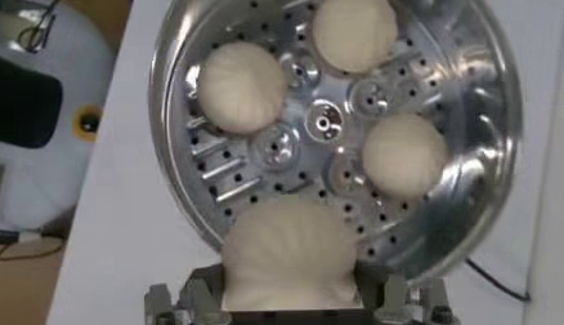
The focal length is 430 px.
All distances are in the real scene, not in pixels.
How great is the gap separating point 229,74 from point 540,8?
54.3cm

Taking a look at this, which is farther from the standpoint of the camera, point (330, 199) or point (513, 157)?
point (330, 199)

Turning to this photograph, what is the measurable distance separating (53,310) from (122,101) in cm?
25.6

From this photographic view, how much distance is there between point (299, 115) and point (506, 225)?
37.2cm

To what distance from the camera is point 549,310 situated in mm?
537

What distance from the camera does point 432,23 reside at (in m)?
0.409

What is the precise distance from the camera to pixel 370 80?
0.409 meters

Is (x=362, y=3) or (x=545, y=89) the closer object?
(x=362, y=3)

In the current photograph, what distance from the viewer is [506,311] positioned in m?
0.565

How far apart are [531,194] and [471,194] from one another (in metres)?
0.306

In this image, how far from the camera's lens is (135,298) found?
1.610 feet

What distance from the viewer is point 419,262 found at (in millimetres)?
351

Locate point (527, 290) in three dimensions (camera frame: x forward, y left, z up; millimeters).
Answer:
(572, -337, -176)

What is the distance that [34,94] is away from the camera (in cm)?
92.3

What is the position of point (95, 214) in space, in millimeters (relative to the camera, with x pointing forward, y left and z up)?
(495, 219, -62)

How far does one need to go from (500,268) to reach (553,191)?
136 mm

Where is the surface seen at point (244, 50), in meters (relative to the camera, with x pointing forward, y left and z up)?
(0.353, 0.031, 0.091)

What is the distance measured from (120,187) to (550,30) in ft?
2.130

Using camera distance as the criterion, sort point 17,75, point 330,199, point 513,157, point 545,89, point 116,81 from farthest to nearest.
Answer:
point 17,75 → point 545,89 → point 116,81 → point 330,199 → point 513,157

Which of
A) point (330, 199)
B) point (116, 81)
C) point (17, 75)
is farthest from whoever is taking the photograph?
point (17, 75)

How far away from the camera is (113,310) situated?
0.485m

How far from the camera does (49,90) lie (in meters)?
0.963

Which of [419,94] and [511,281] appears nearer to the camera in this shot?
[419,94]
